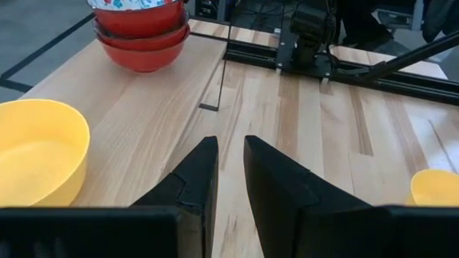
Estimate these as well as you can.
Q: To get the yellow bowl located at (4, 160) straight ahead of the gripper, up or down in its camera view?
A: down
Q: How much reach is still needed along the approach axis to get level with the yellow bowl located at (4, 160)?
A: ~0.123 m
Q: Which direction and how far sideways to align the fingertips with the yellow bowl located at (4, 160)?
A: 0.190 m to the left
